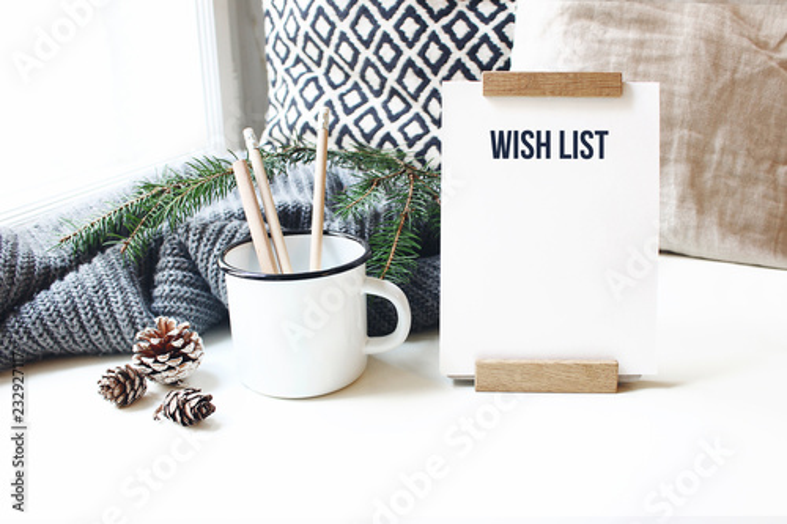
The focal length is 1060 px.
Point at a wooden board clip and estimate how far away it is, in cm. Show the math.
Location: (546, 376)
Opposite edges: (476, 375), (616, 376)
Size in the image = √((616 - 476)² + (376 - 375)²) = 140 px
Physical size ≈ 9.0 cm
Distance from the camera = focal length · physical size / size in the image = 1060 · 9.0 / 140 = 68.1 cm
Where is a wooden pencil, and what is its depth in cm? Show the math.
Location: (320, 192)
Opposite edges: (315, 269), (325, 107)
Size in the image = √((325 - 315)² + (269 - 107)²) = 162 px
Physical size ≈ 10.8 cm
Distance from the camera = focal length · physical size / size in the image = 1060 · 10.8 / 162 = 70.7 cm
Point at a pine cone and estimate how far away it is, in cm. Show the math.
Location: (167, 351)
Opposite edges: (134, 356), (202, 345)
Size in the image = √((202 - 134)² + (356 - 345)²) = 69 px
Physical size ≈ 4.5 cm
Distance from the camera = focal length · physical size / size in the image = 1060 · 4.5 / 69 = 69.1 cm
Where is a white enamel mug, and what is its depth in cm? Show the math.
Location: (306, 317)
Opposite edges: (232, 331), (406, 298)
Size in the image = √((406 - 232)² + (331 - 298)²) = 177 px
Physical size ≈ 11.2 cm
Distance from the camera = focal length · physical size / size in the image = 1060 · 11.2 / 177 = 67.1 cm
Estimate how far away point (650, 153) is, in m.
0.666
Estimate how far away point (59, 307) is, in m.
0.706
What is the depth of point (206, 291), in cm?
76.2
